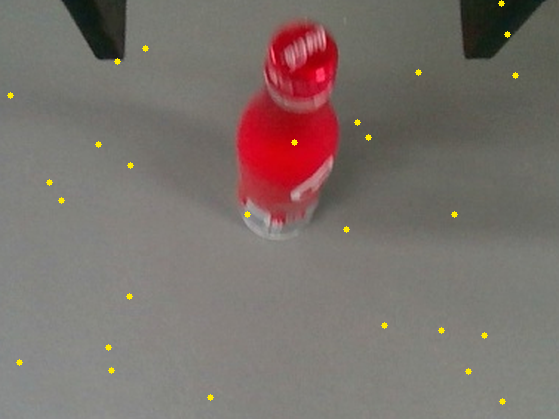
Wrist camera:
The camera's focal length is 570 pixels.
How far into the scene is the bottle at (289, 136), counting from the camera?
0.244 meters

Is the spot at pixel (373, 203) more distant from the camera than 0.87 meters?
no

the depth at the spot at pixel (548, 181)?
0.403 meters

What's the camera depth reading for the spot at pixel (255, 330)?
0.367 meters

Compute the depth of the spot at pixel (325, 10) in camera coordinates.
0.434 meters

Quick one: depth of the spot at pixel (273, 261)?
0.380 meters

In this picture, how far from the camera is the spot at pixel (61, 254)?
0.377 meters

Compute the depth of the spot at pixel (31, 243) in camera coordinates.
0.378 meters

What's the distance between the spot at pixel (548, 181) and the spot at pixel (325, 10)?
0.203 meters

